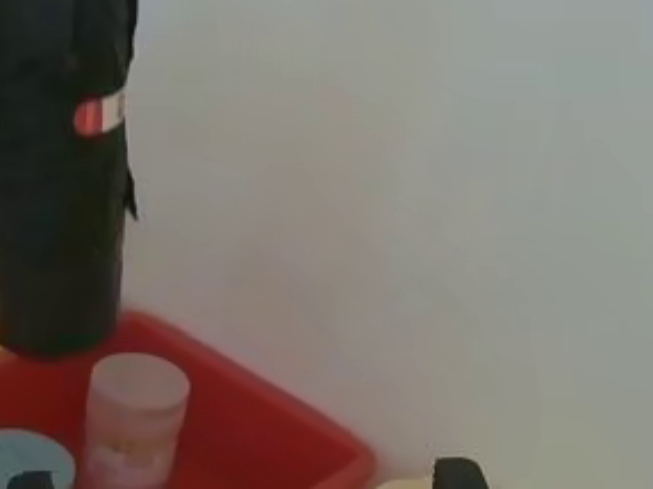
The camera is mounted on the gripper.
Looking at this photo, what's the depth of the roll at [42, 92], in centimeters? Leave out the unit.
23.1
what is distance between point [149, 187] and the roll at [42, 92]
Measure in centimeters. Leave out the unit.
28.0
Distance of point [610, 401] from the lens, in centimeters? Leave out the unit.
40.1
